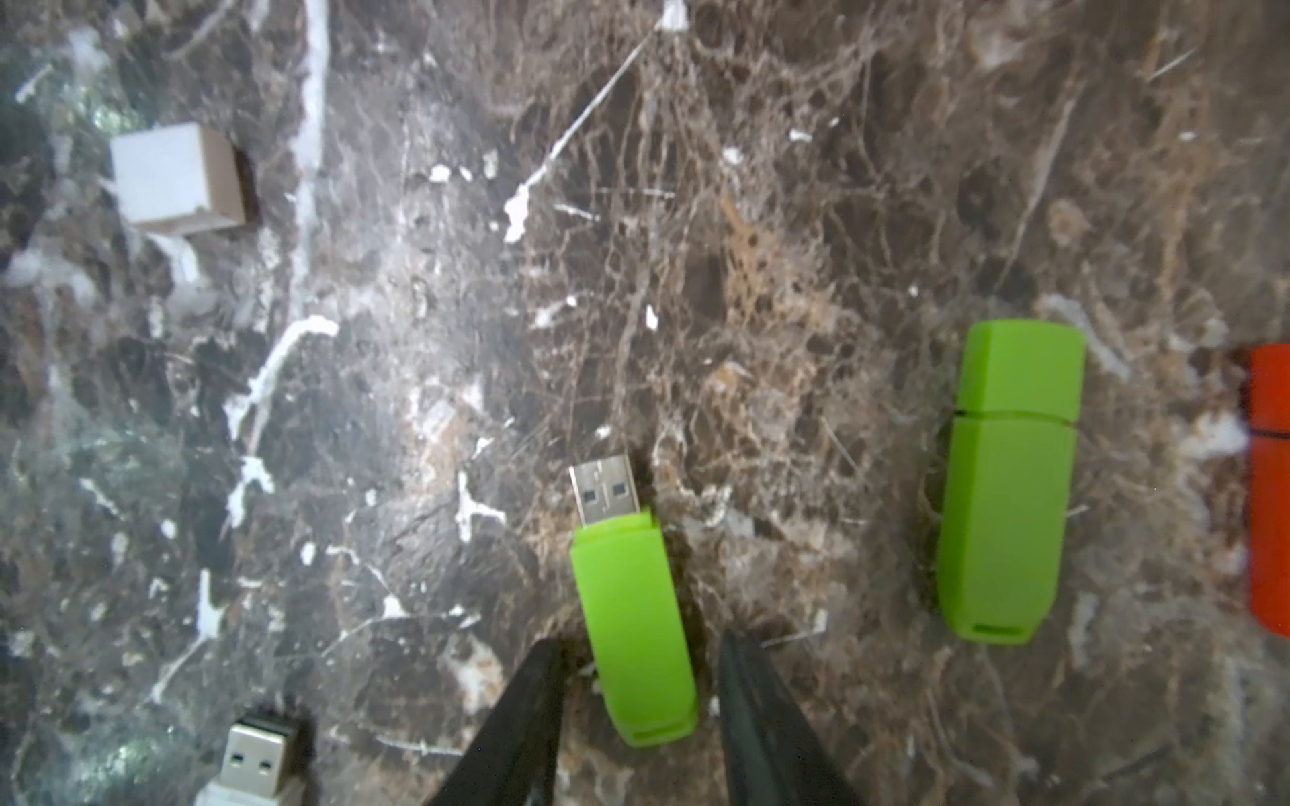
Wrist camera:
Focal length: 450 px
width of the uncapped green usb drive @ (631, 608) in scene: 1.8 cm
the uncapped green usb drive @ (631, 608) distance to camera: 8.8 cm
